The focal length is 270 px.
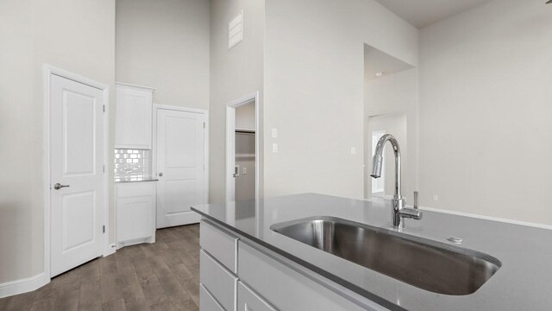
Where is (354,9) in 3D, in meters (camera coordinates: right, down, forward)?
(1.26, -2.34, 4.28)

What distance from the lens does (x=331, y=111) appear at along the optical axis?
400 cm

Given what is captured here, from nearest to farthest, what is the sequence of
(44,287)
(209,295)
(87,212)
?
(209,295), (44,287), (87,212)

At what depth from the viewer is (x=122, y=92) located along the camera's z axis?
3.73 m

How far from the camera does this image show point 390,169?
6645mm

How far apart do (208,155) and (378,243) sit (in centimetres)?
414

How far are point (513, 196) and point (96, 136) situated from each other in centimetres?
620

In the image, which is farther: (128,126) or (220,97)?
(220,97)

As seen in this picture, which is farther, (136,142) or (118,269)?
(136,142)

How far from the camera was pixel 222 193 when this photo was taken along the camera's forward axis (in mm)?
4414

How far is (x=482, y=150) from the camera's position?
4703mm

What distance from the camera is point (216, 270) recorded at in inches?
50.3

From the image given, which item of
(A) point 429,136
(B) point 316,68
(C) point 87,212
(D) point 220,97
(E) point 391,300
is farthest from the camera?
(A) point 429,136

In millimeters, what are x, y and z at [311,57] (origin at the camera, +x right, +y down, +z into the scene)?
(504, -1380, 3742)

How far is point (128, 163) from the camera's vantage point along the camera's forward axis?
409 cm

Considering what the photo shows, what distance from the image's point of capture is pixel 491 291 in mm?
580

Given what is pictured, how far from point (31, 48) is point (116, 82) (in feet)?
4.42

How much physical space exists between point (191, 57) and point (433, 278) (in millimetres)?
4855

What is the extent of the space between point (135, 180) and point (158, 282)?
1537 millimetres

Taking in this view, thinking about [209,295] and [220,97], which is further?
[220,97]

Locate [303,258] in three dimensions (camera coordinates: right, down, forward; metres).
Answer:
(0.08, 0.30, 0.76)

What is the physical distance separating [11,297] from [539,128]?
269 inches

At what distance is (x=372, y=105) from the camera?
6430mm
